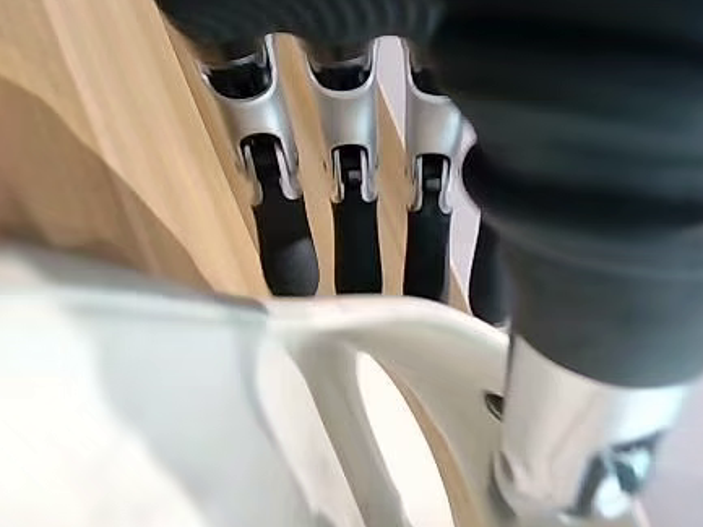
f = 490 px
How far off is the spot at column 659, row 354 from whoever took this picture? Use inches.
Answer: 1.9 inches
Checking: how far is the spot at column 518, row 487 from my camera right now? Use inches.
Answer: 2.8 inches
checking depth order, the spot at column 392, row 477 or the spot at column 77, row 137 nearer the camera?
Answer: the spot at column 77, row 137
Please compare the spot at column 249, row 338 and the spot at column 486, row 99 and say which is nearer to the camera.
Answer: the spot at column 486, row 99
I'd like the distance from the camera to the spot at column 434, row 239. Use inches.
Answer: 5.2 inches
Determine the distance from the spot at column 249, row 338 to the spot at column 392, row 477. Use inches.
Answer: 2.1 inches
